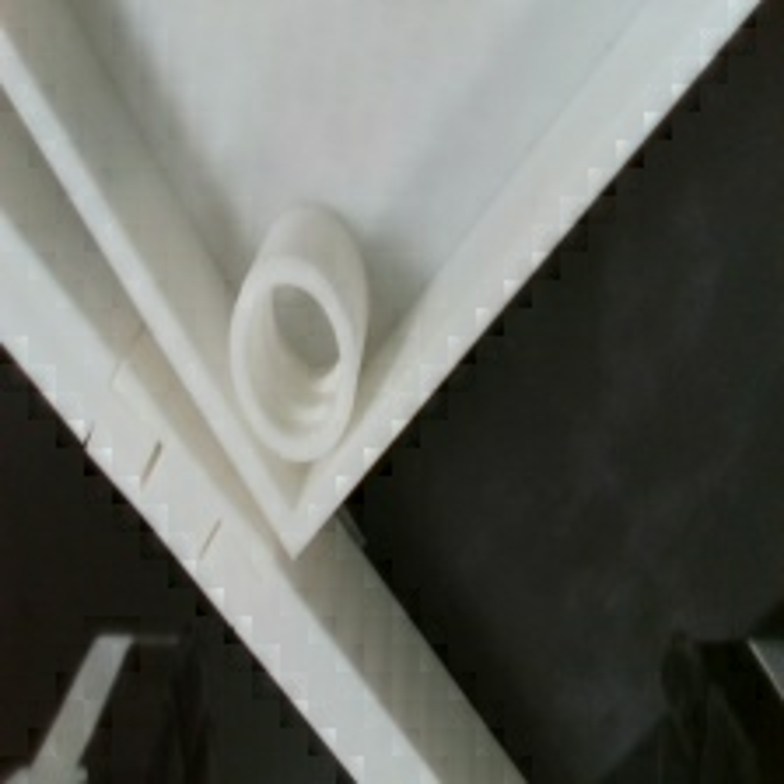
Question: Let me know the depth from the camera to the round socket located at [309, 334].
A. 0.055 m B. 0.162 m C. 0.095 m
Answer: B.

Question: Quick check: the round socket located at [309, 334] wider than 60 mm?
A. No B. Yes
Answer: A.

